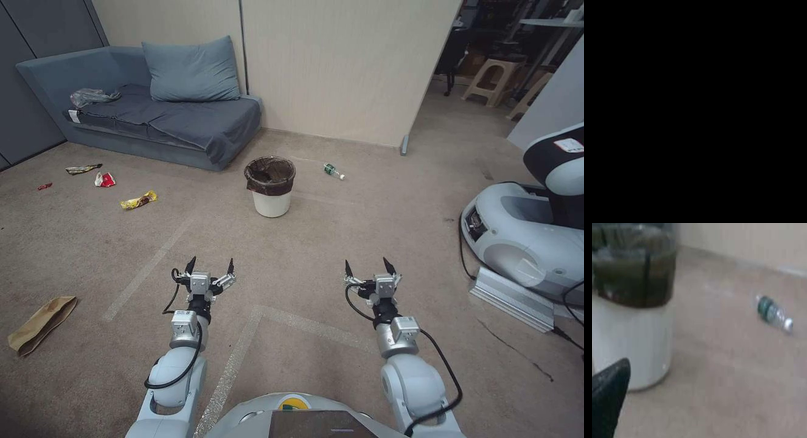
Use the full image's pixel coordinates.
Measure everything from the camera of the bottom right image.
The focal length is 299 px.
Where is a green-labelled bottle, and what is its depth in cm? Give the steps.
Location: (773, 312)
Edge pixels: (756, 298), (791, 333)
Size in pixels = sqrt((791 - 756)^2 + (333 - 298)^2) = 49 px
True size ≈ 16.6 cm
Distance = focal length * true size / size in pixels = 299 * 16.6 / 49 = 101.3 cm
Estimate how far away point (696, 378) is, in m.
0.76
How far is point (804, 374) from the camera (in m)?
0.81
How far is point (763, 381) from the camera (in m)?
0.77
